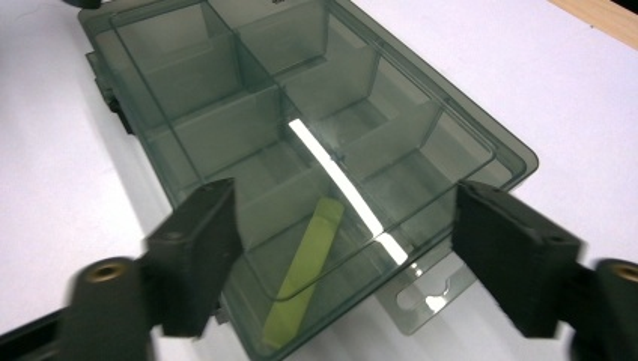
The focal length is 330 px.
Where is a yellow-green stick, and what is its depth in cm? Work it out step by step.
Position in the image: (304, 271)
Endpoints: (288, 268), (316, 279)
Span in pixels = √((316 − 288)² + (279 − 268)²) = 30 px
Physical span ≈ 1.3 cm
Distance from the camera = focal length × physical span / span in pixels = 330 × 1.3 / 30 = 14.3 cm
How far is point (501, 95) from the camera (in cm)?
21.9
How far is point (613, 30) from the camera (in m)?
0.300
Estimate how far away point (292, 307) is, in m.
0.133
